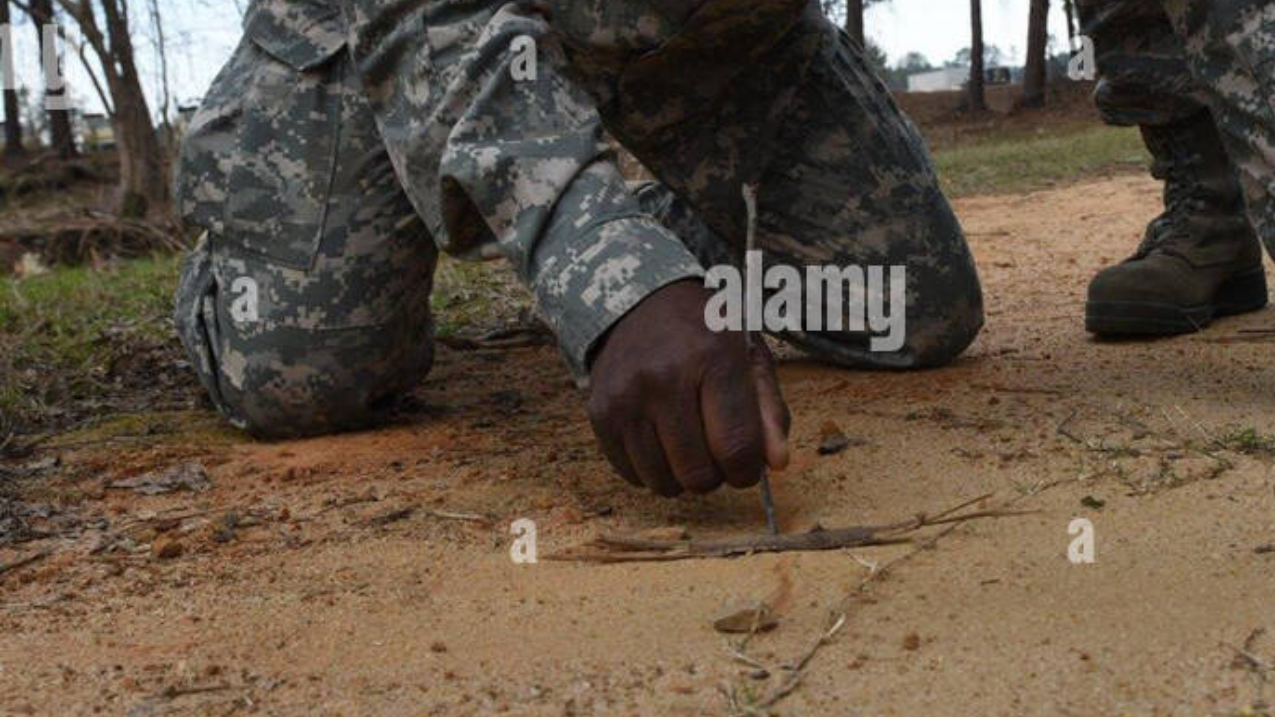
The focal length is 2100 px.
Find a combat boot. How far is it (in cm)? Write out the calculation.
Pixel: (1184, 247)
Endpoints: (1147, 335), (1218, 130)
Apparent size = √((1218 - 1147)² + (335 - 130)²) = 217 px
Real size ≈ 18.6 cm
Distance = focal length · real size / apparent size = 2100 · 18.6 / 217 = 180.0 cm
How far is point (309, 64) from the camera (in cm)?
167.3
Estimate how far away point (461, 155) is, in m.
1.270
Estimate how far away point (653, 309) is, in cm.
119.9
